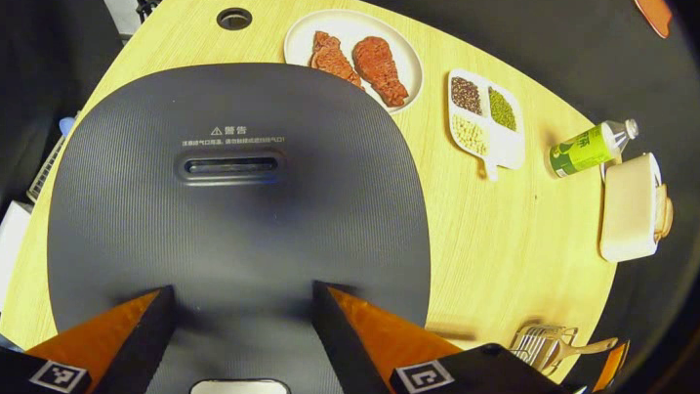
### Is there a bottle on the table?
Yes, there is.

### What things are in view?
Dark appliance, plate of meat, divided dish, bottle, cream-coloured container, wire basket

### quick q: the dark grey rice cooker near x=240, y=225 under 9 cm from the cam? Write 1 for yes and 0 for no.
0

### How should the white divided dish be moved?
Keep it level so the contents of its sections don't spill or mix.

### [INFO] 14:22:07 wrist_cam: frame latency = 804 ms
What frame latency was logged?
804 ms

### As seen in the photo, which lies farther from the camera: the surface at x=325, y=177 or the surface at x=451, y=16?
surface at x=451, y=16

